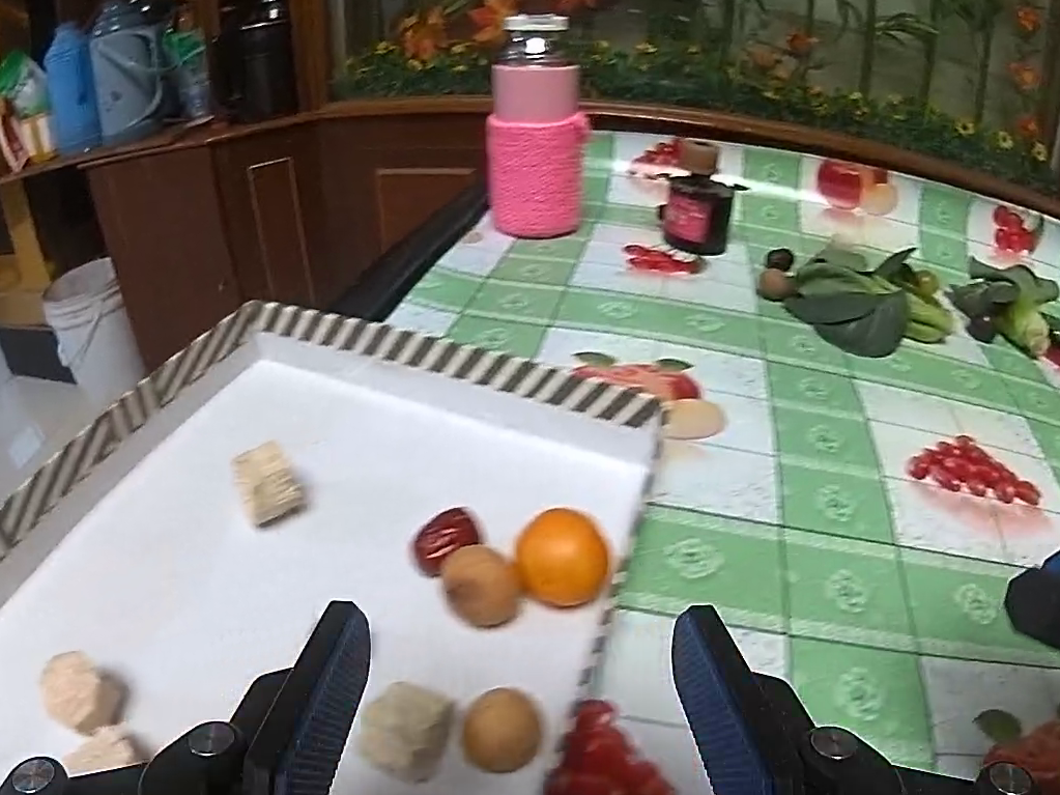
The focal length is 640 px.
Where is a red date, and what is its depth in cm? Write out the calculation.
Pixel: (446, 536)
Edges: (415, 563), (473, 518)
Apparent size = √((473 − 415)² + (563 − 518)²) = 73 px
Physical size ≈ 2.7 cm
Depth = focal length × physical size / apparent size = 640 × 2.7 / 73 = 23.7 cm
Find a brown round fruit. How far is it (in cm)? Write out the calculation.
Pixel: (483, 586)
Edges: (468, 545), (495, 628)
Apparent size = √((495 − 468)² + (628 − 545)²) = 87 px
Physical size ≈ 3.0 cm
Depth = focal length × physical size / apparent size = 640 × 3.0 / 87 = 22.1 cm
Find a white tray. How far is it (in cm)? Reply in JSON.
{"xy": [277, 408], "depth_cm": 30.6}
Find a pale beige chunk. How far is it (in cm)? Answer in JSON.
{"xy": [408, 730], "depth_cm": 16.9}
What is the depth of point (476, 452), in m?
0.293
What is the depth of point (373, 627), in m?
0.217
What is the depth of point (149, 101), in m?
1.121
